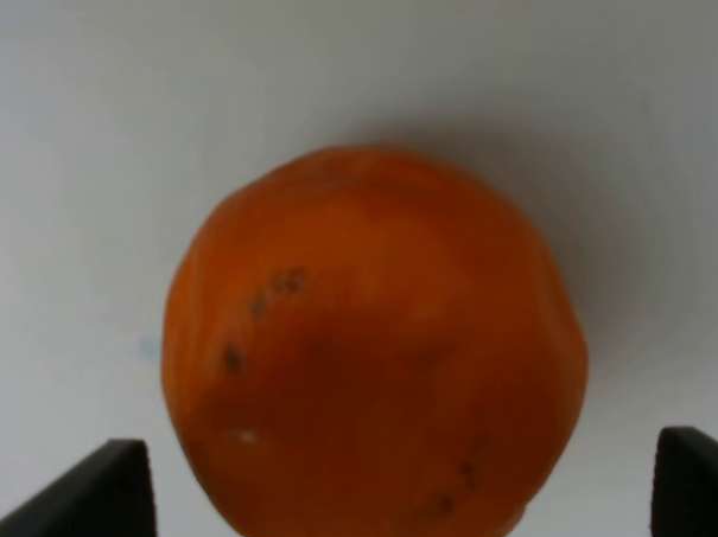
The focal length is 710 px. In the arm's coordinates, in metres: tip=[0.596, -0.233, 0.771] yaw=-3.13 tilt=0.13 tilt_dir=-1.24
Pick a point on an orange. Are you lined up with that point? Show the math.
Orange: at (375, 357)
Spot straight below the gripper: (405, 472)
Offset right in the picture ≈ -0.005 m
Offset up in the picture ≈ 0.023 m
Picture right, in the arm's axes = (cos(yaw), sin(yaw)) = (cos(-3.13), sin(-3.13)) = (-1.000, -0.012)
Picture up, in the arm's axes = (-sin(yaw), cos(yaw)) = (0.012, -1.000)
Move = offset right * picture right + offset up * picture up = -0.005 * (-1.000, -0.012) + 0.023 * (0.012, -1.000) = (0.005, -0.023) m
Target = tip + move = (0.596, -0.233) + (0.005, -0.023) = (0.601, -0.256) m
Length of the move = sqrt(0.005^2 + (-0.023)^2) = 0.024 m
Lined up (within 0.02 m)? 0.024 >= 0.02, so no
